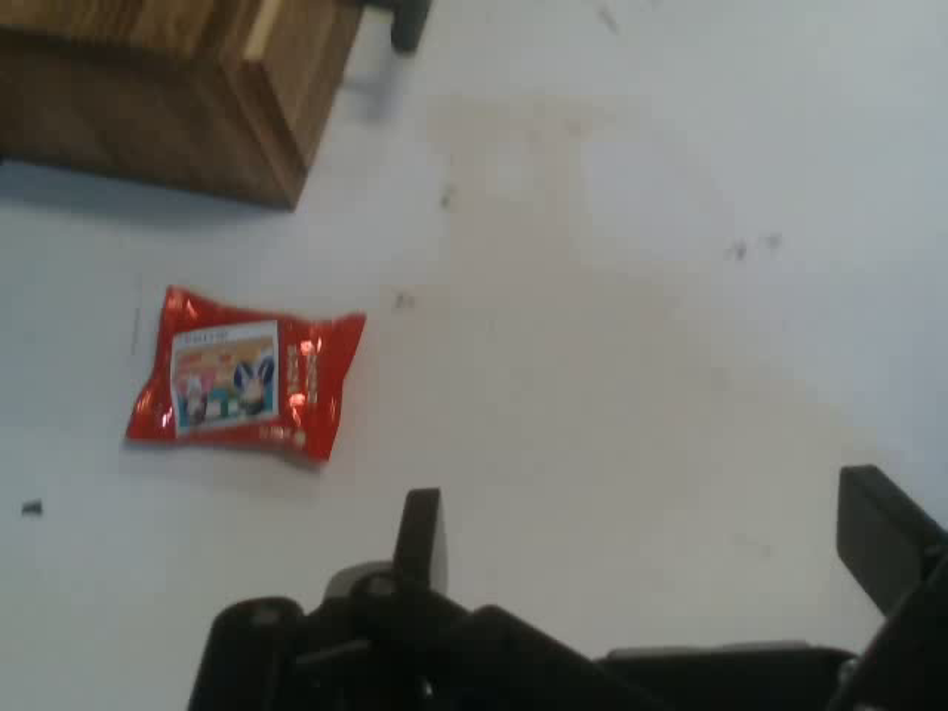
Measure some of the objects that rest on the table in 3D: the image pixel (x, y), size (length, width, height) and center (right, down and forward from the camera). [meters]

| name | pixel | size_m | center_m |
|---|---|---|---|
| red snack packet | [221, 374] | [0.112, 0.086, 0.018] | [-0.126, 0.011, 0.499] |

